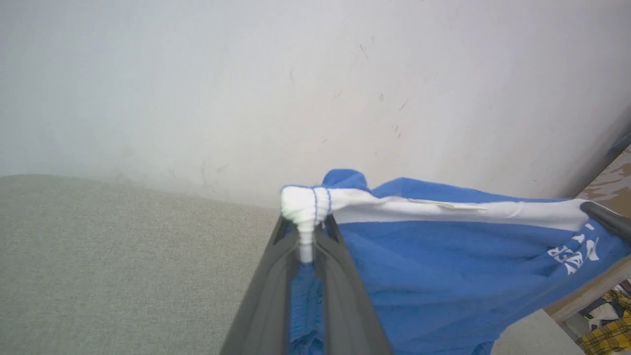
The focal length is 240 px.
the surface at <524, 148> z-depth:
72.6 centimetres.
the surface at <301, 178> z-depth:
59.6 centimetres.
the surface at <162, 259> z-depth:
28.3 centimetres.
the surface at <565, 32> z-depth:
54.2 centimetres.
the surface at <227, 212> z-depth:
40.3 centimetres.
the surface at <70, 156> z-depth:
44.6 centimetres.
